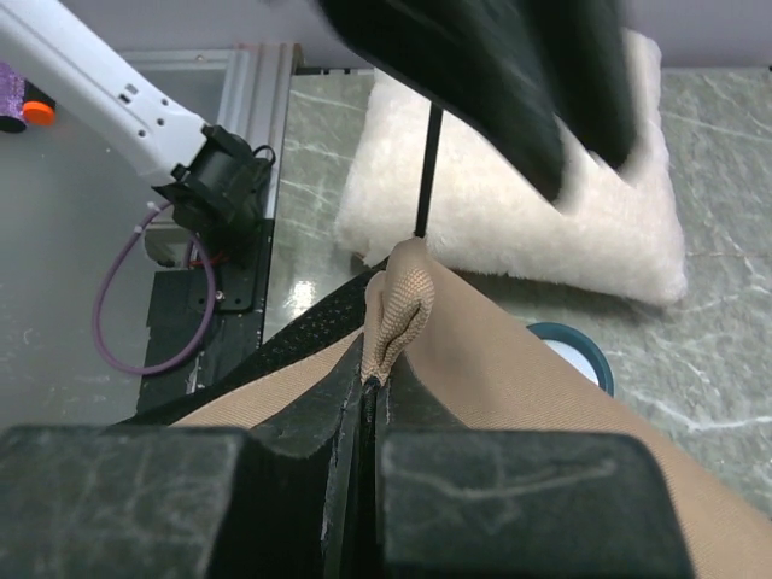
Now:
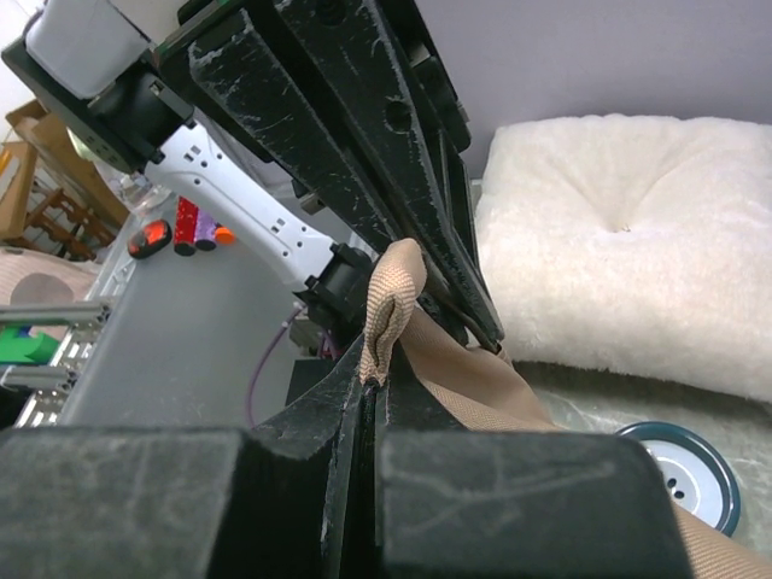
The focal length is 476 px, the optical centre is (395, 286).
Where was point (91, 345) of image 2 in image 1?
out of view
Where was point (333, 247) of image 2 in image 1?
[205, 130]
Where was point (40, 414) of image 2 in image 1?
out of view
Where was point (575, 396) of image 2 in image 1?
hidden
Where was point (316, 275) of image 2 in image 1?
[186, 164]
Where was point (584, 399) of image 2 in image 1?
hidden
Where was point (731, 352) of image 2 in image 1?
[619, 255]
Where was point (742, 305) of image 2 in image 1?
[631, 210]
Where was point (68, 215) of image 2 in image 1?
out of view
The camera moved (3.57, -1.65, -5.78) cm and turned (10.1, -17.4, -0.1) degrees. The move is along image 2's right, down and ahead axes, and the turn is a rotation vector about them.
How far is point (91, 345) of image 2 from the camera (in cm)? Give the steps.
Same point in image 1: out of view, so can't triangulate
Depth by eye ≈ 77.4 cm
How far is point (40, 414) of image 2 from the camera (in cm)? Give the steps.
Same point in image 1: out of view, so can't triangulate
Depth by eye ≈ 71.9 cm
